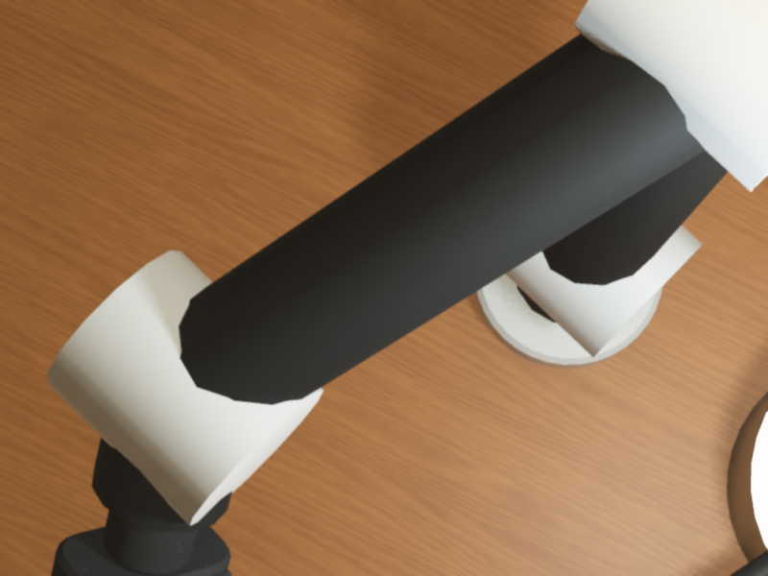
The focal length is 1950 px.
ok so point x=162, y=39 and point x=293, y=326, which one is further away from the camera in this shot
point x=162, y=39
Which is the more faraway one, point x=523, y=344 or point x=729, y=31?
point x=523, y=344
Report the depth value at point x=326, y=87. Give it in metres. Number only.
1.43
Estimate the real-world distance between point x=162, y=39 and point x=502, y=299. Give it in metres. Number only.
0.32
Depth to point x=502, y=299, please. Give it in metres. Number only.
1.38
